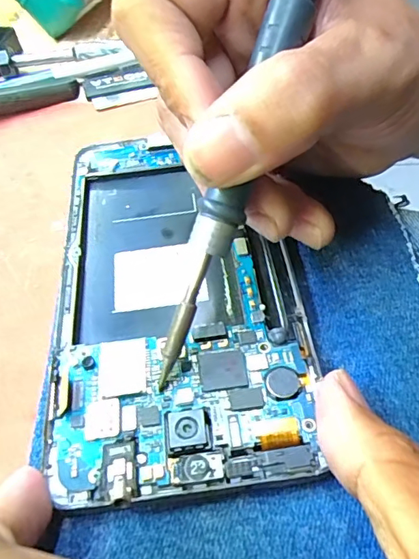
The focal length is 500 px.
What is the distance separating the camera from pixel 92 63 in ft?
0.922

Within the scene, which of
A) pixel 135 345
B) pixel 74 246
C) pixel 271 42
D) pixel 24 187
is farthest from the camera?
pixel 24 187

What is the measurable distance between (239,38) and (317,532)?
5.31 inches

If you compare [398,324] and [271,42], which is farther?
[398,324]

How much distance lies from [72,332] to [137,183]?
7.3cm

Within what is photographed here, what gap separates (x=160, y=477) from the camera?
12.6cm

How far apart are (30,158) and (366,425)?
0.625 feet

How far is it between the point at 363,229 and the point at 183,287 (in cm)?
6.8

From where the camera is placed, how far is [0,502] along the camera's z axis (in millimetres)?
111

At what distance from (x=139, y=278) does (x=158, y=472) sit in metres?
0.069

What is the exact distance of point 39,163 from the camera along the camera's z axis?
23.0 cm

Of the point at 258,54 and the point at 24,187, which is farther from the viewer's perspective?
the point at 24,187

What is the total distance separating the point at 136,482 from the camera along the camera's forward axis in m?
0.126

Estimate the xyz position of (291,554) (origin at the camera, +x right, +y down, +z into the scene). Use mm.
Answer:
(19, 64, 118)

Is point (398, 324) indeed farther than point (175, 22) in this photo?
Yes

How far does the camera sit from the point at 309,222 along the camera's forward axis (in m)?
0.154

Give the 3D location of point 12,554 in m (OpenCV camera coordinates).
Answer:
(-0.024, 0.034, 0.063)

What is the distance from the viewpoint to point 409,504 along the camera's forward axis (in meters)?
0.097

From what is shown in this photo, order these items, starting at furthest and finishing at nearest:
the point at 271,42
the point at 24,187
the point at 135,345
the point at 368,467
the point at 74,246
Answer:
the point at 24,187 → the point at 74,246 → the point at 135,345 → the point at 271,42 → the point at 368,467

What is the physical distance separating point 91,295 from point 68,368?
0.094ft

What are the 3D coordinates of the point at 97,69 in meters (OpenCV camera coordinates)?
(-0.063, -0.118, 0.281)

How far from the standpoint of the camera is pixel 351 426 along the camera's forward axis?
0.115 m

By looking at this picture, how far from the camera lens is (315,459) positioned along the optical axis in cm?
12.7
